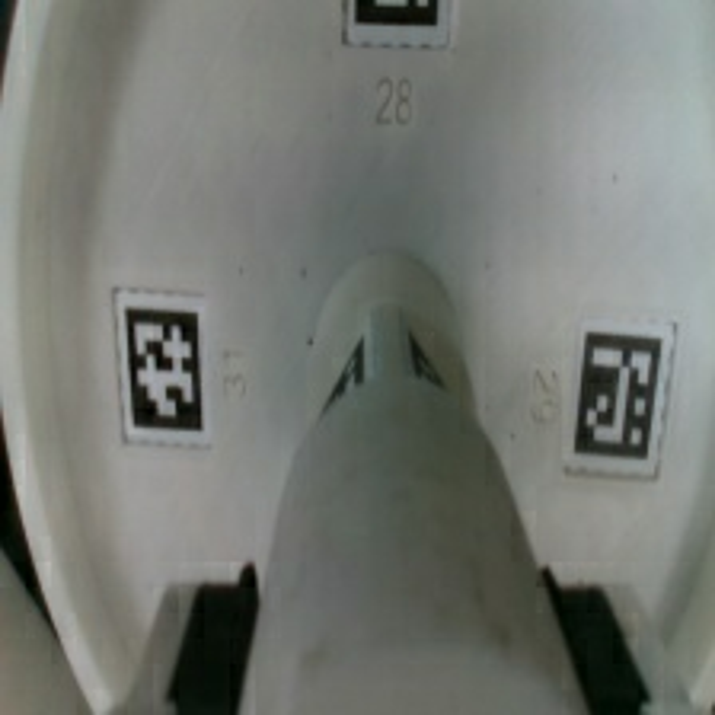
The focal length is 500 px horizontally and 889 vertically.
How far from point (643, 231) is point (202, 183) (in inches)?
4.45

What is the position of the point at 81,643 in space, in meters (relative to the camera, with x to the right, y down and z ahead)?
(-0.081, 0.047, 0.146)

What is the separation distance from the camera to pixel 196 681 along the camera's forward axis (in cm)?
7.5

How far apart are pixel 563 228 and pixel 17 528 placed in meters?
0.165

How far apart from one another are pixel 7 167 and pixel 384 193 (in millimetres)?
90

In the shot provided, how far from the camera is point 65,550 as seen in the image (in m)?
0.144

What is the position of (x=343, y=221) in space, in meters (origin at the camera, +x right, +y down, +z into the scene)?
(-0.005, -0.019, 0.132)

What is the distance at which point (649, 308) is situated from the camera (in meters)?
0.132

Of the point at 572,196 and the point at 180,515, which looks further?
the point at 180,515

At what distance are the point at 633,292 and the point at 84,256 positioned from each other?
0.474 ft

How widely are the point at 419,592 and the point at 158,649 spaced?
0.044 m

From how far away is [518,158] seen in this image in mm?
127

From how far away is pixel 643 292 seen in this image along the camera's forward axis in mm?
131

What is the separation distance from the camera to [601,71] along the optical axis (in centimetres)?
12.2

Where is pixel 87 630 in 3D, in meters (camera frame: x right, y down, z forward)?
(-0.080, 0.046, 0.147)

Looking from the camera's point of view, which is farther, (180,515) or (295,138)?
(180,515)

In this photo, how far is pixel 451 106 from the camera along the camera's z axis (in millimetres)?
125

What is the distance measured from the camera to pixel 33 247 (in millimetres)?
128

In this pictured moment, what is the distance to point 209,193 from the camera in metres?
0.132
